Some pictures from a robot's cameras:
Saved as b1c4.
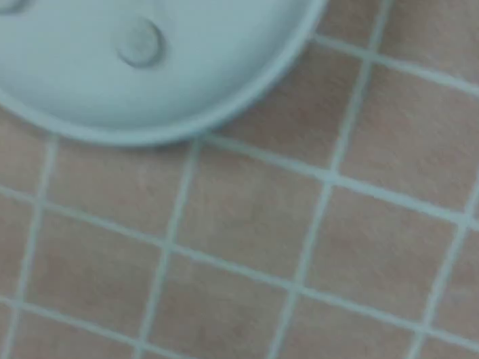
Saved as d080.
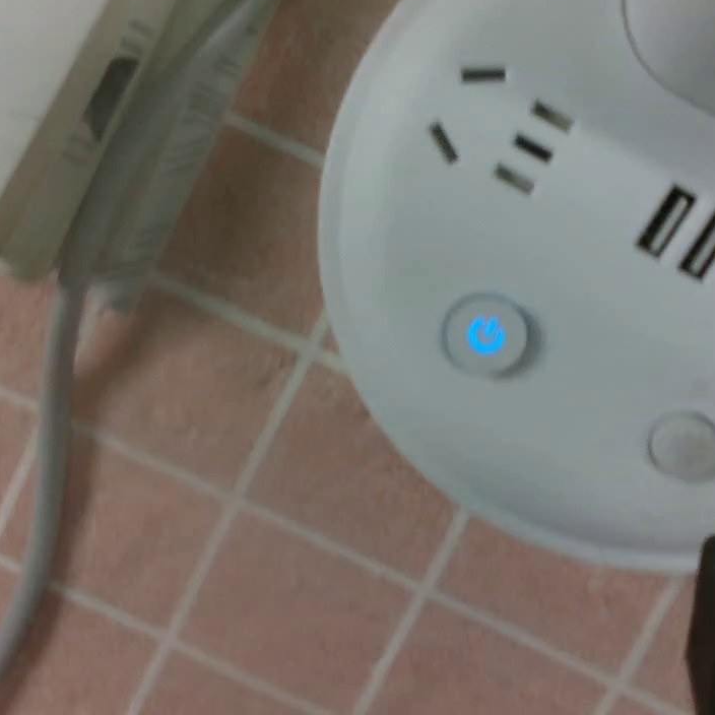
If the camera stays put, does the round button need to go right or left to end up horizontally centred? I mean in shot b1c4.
Right

